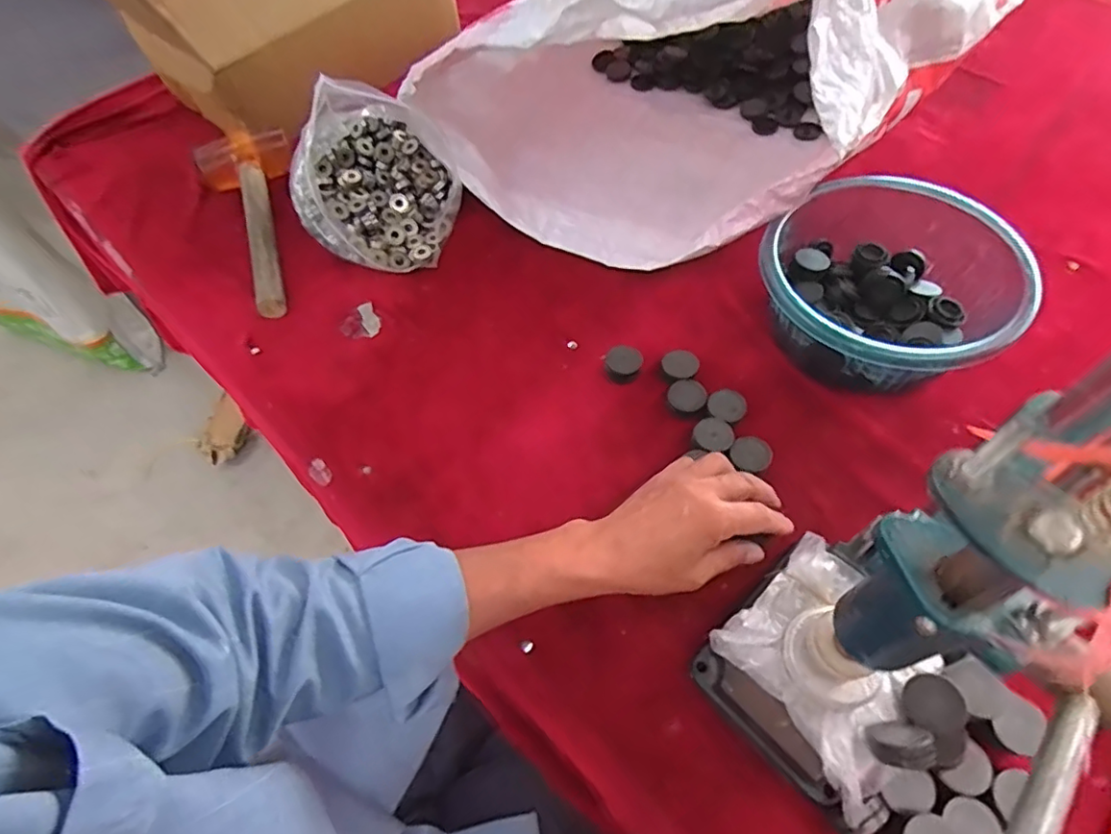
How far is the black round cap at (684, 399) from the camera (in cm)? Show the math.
Endpoints: (665, 397), (707, 397)
True span ≈ 3.7 cm
Span in the image = 707 − 665 = 42 px
Focal length ≈ 580 px
Distance from the camera = focal length × true span / span in the image = 580 × 3.7 / 42 = 51.1 cm
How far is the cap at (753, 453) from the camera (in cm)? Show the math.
Endpoints: (728, 455), (773, 455)
True span ≈ 3.8 cm
Span in the image = 773 − 728 = 45 px
Distance from the camera = focal length × true span / span in the image = 580 × 3.8 / 45 = 49.0 cm
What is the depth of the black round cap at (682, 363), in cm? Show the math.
Endpoints: (660, 365), (699, 365)
True span ≈ 3.6 cm
Span in the image = 699 − 660 = 39 px
Distance from the camera = focal length × true span / span in the image = 580 × 3.6 / 39 = 53.5 cm
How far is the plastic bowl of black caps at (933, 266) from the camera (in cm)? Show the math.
Endpoints: (762, 282), (1043, 282)
True span ≈ 25.4 cm
Span in the image = 1043 − 762 = 281 px
Distance from the camera = focal length × true span / span in the image = 580 × 25.4 / 281 = 52.4 cm
